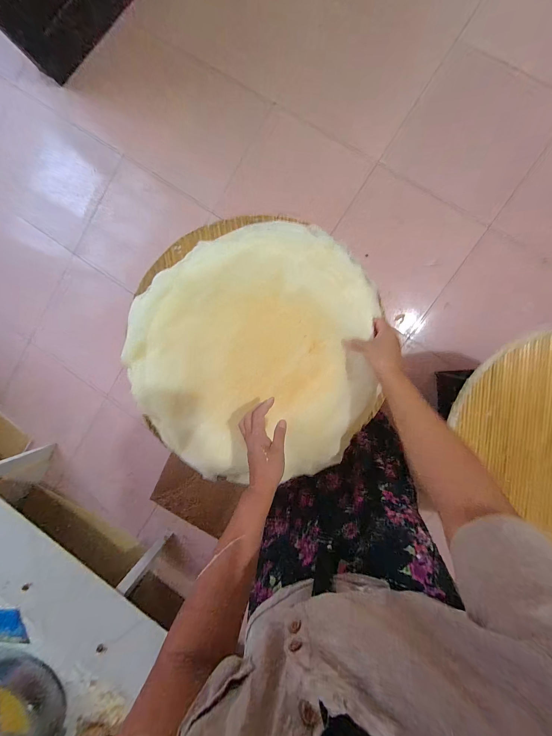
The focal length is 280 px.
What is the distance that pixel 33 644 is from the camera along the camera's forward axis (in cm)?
79.7

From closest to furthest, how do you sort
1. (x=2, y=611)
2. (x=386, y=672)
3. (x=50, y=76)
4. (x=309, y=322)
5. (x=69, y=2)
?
(x=386, y=672), (x=309, y=322), (x=2, y=611), (x=69, y=2), (x=50, y=76)

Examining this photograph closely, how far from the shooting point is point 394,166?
1017 millimetres

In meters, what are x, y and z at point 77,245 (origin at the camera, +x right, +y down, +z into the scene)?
(-0.985, -0.609, 1.379)

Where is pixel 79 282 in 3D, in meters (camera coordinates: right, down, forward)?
(-1.038, -0.454, 1.468)

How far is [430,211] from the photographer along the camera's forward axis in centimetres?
103.9

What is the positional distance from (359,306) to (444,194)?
2.694 ft

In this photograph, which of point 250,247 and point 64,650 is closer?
point 250,247

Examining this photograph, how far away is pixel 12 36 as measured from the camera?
1.170 m

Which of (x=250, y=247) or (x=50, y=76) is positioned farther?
(x=50, y=76)

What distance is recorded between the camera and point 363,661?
0.217m

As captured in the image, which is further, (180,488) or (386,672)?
(180,488)

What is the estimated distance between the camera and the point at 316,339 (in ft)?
1.941

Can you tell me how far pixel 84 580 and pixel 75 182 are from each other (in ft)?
5.348

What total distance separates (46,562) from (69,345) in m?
1.082

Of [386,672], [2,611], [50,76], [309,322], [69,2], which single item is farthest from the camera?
[50,76]

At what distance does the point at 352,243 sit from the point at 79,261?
52.86 inches

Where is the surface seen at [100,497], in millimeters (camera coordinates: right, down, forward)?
(-906, 672, 1439)

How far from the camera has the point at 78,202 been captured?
4.363ft

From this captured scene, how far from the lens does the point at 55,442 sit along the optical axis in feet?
5.068

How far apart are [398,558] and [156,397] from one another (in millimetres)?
604

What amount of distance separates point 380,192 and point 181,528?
1.698m

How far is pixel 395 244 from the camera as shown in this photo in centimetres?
110.0
